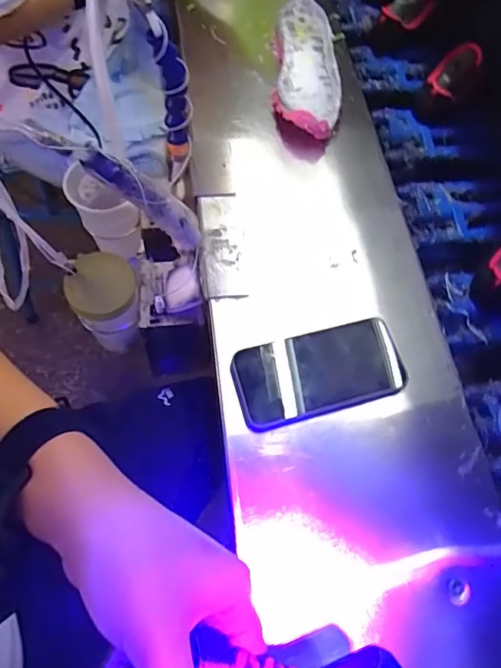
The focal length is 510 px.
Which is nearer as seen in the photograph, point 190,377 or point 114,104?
point 190,377

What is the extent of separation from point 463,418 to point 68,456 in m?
0.38

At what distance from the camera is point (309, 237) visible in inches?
22.68

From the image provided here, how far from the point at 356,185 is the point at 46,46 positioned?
47.7 centimetres

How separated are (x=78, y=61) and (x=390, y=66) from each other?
474 mm

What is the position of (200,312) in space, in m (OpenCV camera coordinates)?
(-0.055, -0.025, 0.577)

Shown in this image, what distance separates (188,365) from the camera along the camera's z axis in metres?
0.71

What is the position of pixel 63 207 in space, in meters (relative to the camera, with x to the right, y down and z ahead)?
(-0.358, -0.244, 0.987)

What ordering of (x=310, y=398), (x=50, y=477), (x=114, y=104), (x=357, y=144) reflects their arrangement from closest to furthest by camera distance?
(x=50, y=477), (x=310, y=398), (x=357, y=144), (x=114, y=104)

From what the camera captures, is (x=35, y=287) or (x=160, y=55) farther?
(x=35, y=287)

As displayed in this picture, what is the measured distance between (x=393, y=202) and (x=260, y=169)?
16.5 cm

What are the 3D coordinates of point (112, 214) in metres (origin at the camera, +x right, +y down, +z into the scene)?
(-0.170, -0.149, 0.632)

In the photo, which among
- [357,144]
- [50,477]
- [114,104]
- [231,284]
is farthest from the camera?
[114,104]

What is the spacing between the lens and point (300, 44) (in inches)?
27.83

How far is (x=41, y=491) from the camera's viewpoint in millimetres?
280

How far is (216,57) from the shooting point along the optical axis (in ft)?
2.58

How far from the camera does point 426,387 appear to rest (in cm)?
53.2

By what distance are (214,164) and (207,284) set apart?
0.17 metres

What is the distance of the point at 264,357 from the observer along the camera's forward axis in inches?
19.38

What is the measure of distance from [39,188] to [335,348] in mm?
674

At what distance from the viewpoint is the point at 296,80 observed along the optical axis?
2.187 ft

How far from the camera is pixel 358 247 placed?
1.892ft

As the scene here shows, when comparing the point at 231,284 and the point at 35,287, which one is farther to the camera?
the point at 35,287
